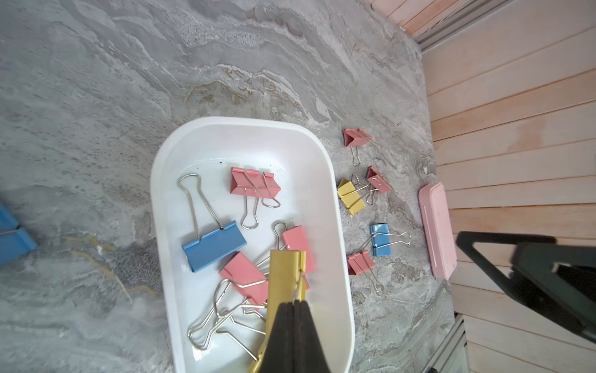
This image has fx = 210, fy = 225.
> How far away does the spot at pixel (x=459, y=39) sit from the point where this was shot?
around 52.0 cm
> Estimate the camera's range to the spot at pixel (x=454, y=16).
around 49.8 cm
> Is distance camera to the spot at pixel (x=180, y=171) smaller than 40 cm? Return a boolean.
true
> Distance from the spot at pixel (x=427, y=335) to the spot at pixel (x=396, y=322)?
around 13.8 cm
> how much farther is the spot at pixel (x=396, y=322) compared to the spot at pixel (x=359, y=292)
around 5.7 cm
> How much extra distance from the camera does the spot at pixel (x=427, y=335) have compared with the spot at pixel (x=82, y=139)?
around 29.9 cm
